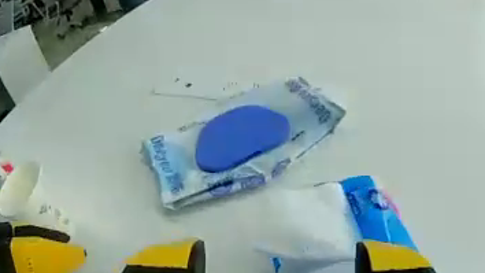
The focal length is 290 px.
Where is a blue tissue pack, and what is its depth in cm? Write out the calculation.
Location: (313, 115)
Edge pixels: (156, 176), (338, 105)
Apparent size = sqrt((338 - 156)**2 + (176 - 105)**2) = 195 px
True size ~ 21.6 cm
Depth = focal length * true size / apparent size = 290 * 21.6 / 195 = 32.1 cm
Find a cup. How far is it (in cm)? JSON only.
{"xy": [36, 213], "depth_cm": 21.1}
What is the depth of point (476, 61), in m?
0.410
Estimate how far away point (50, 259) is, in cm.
11.1
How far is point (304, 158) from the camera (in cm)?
30.9
